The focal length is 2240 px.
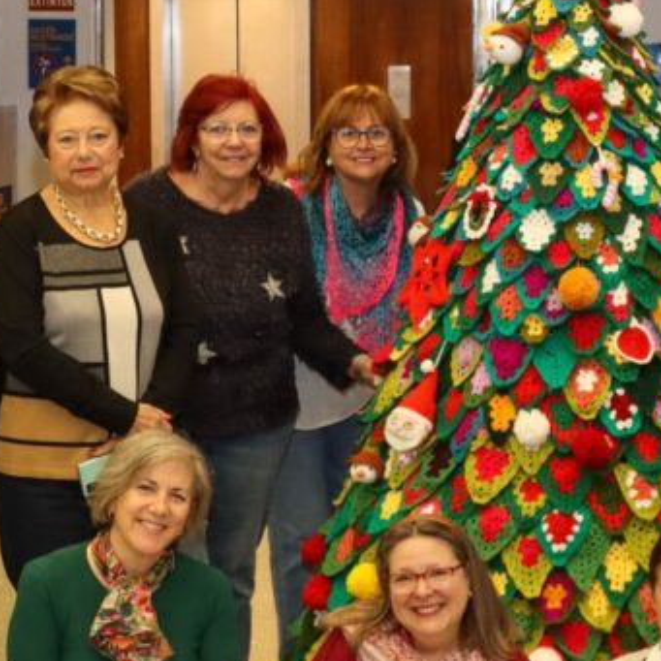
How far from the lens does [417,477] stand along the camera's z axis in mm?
4151

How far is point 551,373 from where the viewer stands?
4.00 meters

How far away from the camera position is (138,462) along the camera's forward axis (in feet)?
12.2

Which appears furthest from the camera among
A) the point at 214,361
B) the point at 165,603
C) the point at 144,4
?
the point at 144,4

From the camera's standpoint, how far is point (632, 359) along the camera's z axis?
397 centimetres

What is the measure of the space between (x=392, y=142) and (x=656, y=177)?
87 cm

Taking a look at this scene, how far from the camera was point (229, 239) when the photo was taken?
4492mm

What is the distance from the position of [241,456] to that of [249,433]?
5 cm

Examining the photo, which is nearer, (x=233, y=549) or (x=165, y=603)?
(x=165, y=603)

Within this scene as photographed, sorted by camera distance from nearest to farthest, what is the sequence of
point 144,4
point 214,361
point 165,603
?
1. point 165,603
2. point 214,361
3. point 144,4

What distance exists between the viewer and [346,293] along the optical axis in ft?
15.9

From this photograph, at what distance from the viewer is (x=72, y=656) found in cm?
375

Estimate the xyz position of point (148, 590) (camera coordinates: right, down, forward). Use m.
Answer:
(-0.31, 0.44, 3.75)

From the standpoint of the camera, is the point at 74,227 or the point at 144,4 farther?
the point at 144,4

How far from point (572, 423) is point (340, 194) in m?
1.04

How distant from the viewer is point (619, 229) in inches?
159

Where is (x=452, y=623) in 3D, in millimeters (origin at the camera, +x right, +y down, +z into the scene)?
(204, 488, 3720)

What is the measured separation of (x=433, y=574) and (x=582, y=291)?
607 mm

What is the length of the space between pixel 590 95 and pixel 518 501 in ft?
2.42

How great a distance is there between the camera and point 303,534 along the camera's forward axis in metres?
4.84

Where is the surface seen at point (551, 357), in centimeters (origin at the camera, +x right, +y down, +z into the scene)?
(40, 5, 401)

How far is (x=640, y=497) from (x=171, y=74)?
718cm

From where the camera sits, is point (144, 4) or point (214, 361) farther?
point (144, 4)
